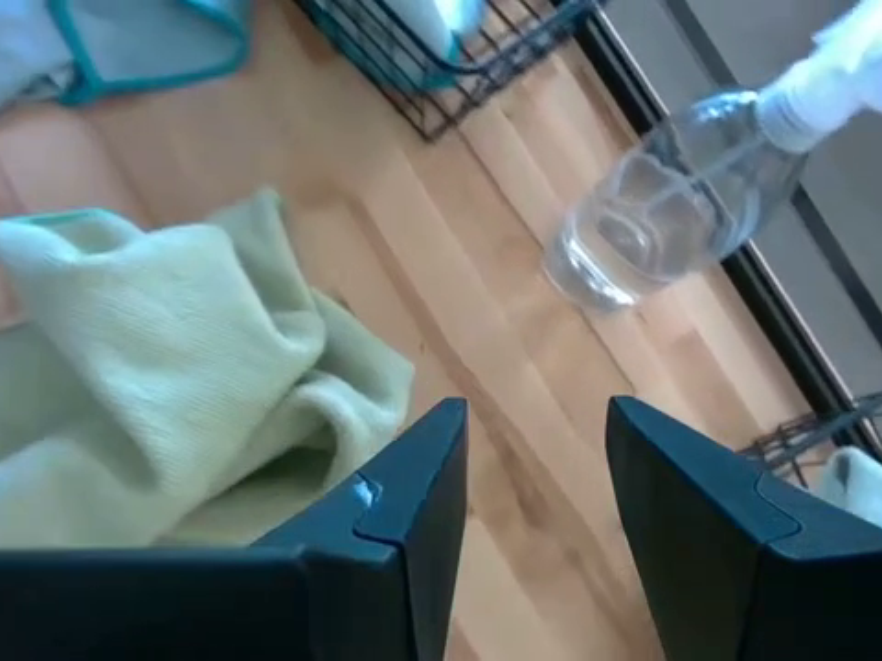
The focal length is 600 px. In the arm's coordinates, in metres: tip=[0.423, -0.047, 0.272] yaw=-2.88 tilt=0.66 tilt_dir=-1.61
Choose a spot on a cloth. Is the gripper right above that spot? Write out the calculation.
Cloth: pixel (188, 373)
Where the gripper would land: (411, 470)
Offset right in the picture ≈ -0.104 m
Offset up in the picture ≈ 0.034 m
Picture right, in the arm's axes = (cos(yaw), sin(yaw)) = (cos(-2.88), sin(-2.88)) = (-0.966, -0.259)
Picture up, in the arm's axes = (-sin(yaw), cos(yaw)) = (0.259, -0.966)
Move = offset right × picture right + offset up × picture up = -0.104 × (-0.966, -0.259) + 0.034 × (0.259, -0.966) = (0.109, -0.006) m
Goal = tip + move = (0.423, -0.047) + (0.109, -0.006) = (0.532, -0.053) m
Distance to move = √(0.109² + (-0.006)²) = 0.109 m
Lined up (within 0.02 m)? 0.109 ≥ 0.02, so no
